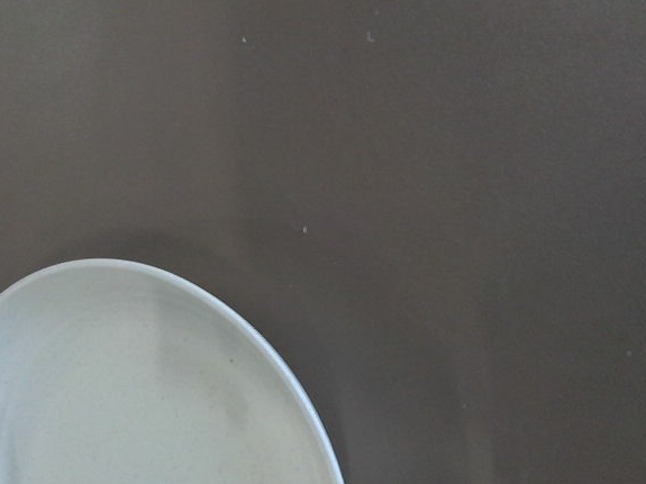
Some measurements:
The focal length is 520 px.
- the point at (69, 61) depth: 0.241 m
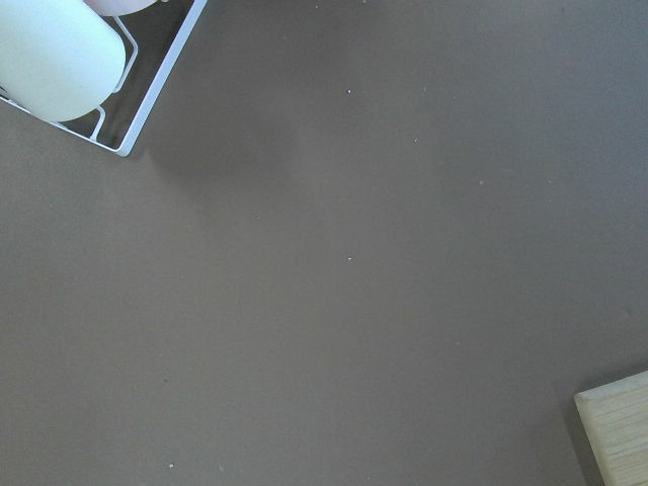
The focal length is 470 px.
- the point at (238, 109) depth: 0.382 m
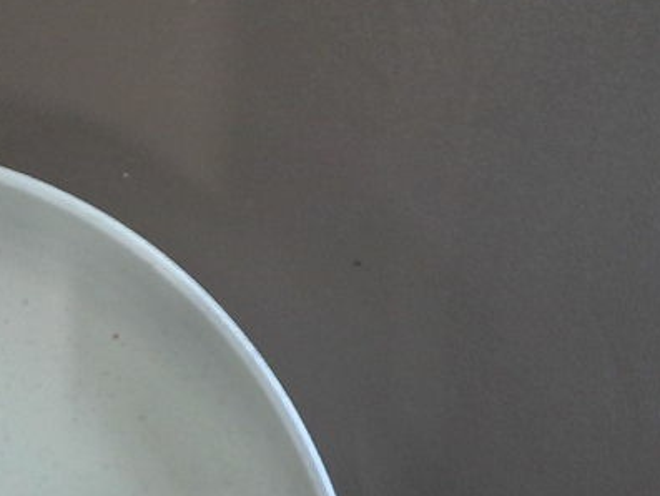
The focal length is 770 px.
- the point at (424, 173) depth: 0.169 m
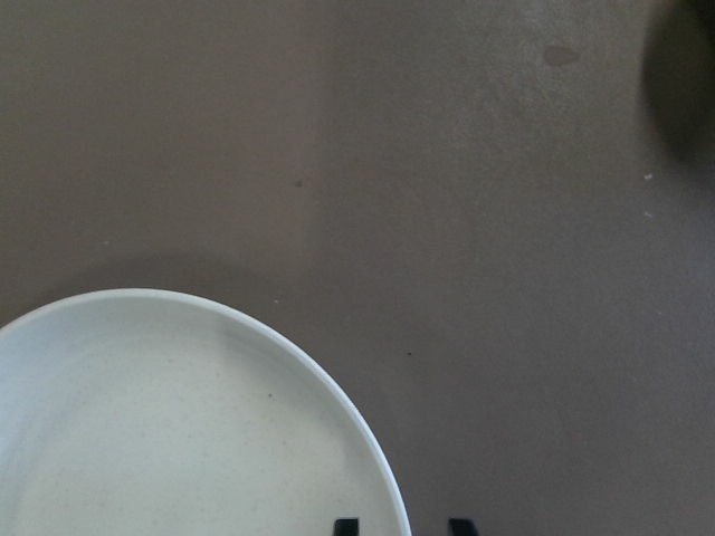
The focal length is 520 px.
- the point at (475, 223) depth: 0.199 m
